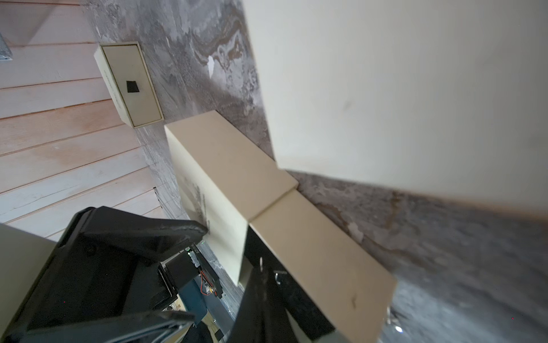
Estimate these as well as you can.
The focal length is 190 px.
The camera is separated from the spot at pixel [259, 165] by 10.4 centimeters.
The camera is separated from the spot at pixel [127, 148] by 55.6 centimeters.
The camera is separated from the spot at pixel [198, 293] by 71.2 centimeters.
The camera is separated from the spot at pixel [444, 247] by 6.1 centimeters.
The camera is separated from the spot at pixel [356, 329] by 6.2 centimeters.
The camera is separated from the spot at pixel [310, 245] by 7.8 centimeters.
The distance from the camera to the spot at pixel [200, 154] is 10.4 centimeters.
